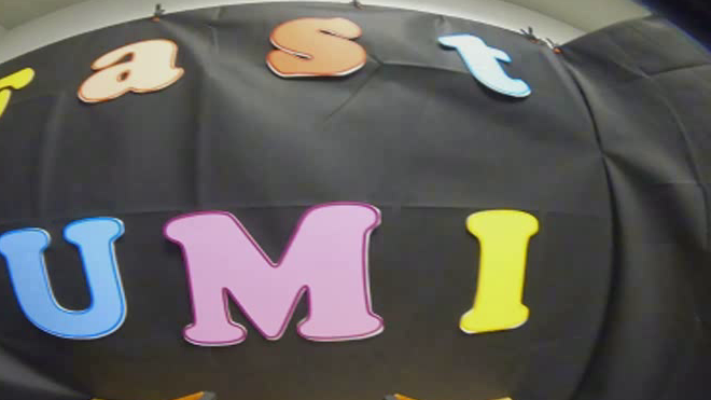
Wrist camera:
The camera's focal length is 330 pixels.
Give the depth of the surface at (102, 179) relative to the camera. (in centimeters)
approx. 53.2cm

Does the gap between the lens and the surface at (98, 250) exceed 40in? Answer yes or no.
no

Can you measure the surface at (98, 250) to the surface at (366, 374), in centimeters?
approx. 64.6cm

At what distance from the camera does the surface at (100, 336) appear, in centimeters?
approx. 49.7cm

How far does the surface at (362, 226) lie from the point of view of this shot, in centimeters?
approx. 59.4cm

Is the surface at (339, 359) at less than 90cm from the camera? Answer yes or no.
yes

